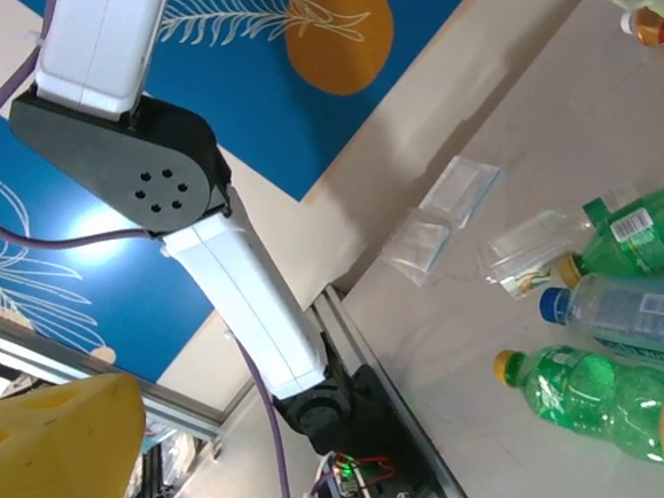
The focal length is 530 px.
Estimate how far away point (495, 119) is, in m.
0.778
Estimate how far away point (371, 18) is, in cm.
74.1
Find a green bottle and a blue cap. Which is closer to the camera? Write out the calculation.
Green bottle: pixel (601, 398), depth ≈ 37.2 cm
Blue cap: pixel (556, 297), depth ≈ 46.0 cm
Compare the depths: 37.2 < 46.0
Closer: green bottle
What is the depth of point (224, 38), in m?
0.677
